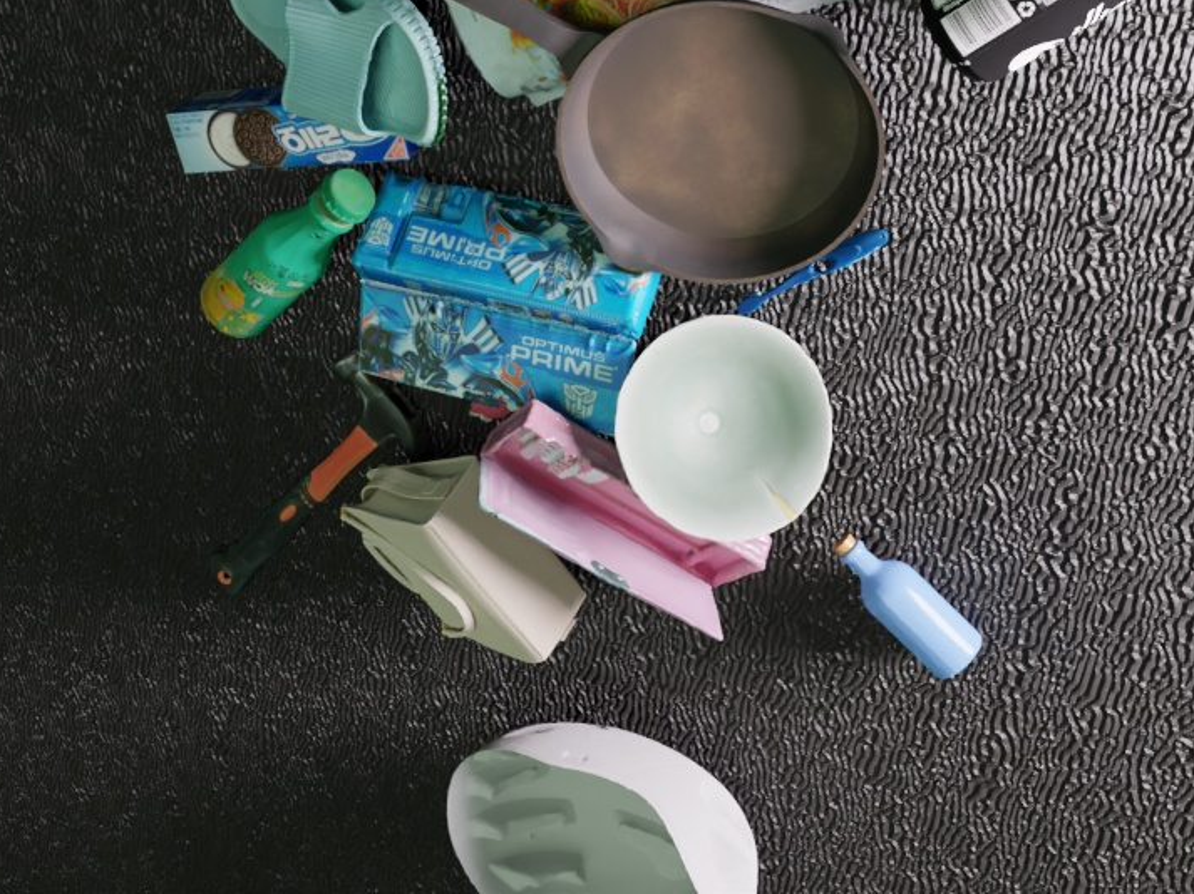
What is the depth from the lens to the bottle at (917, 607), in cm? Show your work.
Edges: (840, 539), (969, 665)
True size across the view ≈ 14.1 cm
Size in the image = √((969 − 840)² + (665 − 539)²) = 180 px
Focal length ≈ 1540 px
Distance from the camera = focal length × true size / size in the image = 1540 × 14.1 / 180 = 120.6 cm
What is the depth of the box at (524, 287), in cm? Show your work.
Edges: (351, 262), (643, 332)
True size across the view ≈ 23.6 cm
Size in the image = √((643 − 351)² + (332 − 262)²) = 300 px
Distance from the camera = focal length × true size / size in the image = 1540 × 23.6 / 300 = 121.1 cm
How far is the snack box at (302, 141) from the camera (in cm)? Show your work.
Edges: (179, 159), (420, 146)
True size across the view ≈ 19.7 cm
Size in the image = √((420 − 179)² + (159 − 146)²) = 241 px
Distance from the camera = focal length × true size / size in the image = 1540 × 19.7 / 241 = 125.9 cm
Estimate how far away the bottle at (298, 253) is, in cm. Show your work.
Edges: (213, 326), (365, 174)
True size across the view ≈ 18.1 cm
Size in the image = √((365 − 213)² + (326 − 174)²) = 215 px
Distance from the camera = focal length × true size / size in the image = 1540 × 18.1 / 215 = 129.6 cm
